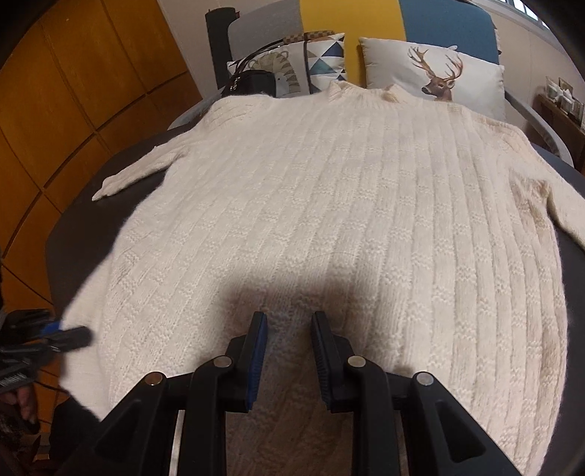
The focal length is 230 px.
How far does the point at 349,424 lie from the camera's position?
0.078 metres

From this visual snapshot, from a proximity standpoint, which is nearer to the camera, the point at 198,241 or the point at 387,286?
the point at 387,286

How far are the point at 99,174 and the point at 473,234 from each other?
1.027 metres

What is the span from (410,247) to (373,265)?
0.028 metres

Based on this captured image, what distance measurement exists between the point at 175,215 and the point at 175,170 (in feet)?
0.310

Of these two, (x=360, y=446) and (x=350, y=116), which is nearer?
(x=360, y=446)

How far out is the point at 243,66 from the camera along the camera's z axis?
71.7 cm

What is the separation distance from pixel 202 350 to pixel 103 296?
134 mm

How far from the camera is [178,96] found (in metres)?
1.103

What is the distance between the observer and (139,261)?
17.2cm

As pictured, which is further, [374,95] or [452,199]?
[374,95]

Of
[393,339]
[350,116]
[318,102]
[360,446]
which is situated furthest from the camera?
[318,102]

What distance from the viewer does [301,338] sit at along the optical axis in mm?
112

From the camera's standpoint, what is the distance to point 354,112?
0.892 feet

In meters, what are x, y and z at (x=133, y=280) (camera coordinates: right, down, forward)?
(-0.136, 0.034, 0.160)

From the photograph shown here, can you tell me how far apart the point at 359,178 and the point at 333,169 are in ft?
0.087

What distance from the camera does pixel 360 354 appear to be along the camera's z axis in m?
0.099

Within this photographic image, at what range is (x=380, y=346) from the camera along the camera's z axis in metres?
0.099

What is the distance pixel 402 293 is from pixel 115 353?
204mm

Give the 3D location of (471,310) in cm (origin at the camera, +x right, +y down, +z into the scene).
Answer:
(10.0, 3.7, 9.4)

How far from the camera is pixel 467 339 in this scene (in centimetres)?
8.5

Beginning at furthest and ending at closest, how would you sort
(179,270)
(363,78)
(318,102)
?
1. (363,78)
2. (318,102)
3. (179,270)

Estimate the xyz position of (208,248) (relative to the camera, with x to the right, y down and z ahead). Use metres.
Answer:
(-0.063, 0.007, 0.166)
